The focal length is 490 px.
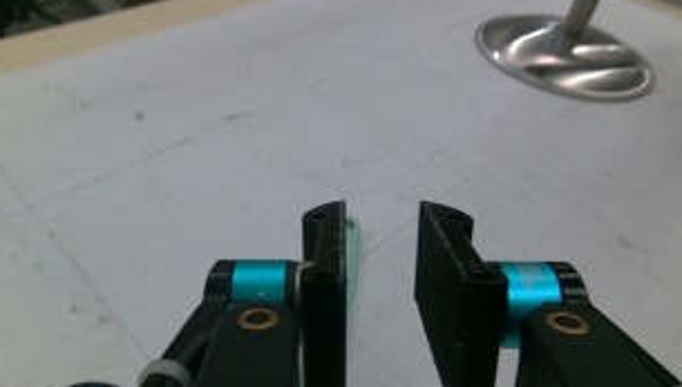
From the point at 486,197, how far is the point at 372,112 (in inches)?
3.83

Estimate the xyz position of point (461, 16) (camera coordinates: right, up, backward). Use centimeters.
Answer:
(11.2, 16.4, -46.3)

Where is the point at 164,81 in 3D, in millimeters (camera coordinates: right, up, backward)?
(-118, 74, -327)

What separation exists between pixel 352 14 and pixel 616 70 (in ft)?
0.740

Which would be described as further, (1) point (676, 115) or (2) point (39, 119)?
(1) point (676, 115)

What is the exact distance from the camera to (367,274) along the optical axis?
22.5cm

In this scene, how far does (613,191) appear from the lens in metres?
0.291

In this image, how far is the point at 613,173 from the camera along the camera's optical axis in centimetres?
30.4

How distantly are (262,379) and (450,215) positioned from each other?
0.058 meters

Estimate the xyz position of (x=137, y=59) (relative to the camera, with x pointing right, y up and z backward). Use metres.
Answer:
(-0.143, 0.094, -0.345)

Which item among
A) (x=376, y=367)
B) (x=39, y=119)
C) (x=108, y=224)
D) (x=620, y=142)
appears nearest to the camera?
(x=376, y=367)

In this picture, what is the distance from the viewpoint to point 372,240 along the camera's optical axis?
241 millimetres

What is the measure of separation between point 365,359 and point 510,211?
0.414 ft

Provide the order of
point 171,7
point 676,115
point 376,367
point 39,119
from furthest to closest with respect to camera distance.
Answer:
point 171,7, point 676,115, point 39,119, point 376,367

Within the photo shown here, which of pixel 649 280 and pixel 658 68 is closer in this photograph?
pixel 649 280

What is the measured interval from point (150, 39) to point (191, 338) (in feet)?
1.153

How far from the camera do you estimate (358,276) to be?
224 mm

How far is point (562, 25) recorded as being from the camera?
0.425 metres

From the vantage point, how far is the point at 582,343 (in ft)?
0.215

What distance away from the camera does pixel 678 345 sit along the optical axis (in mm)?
214

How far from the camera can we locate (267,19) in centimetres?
41.6

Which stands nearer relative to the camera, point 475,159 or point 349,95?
point 475,159

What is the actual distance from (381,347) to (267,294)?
0.433 feet
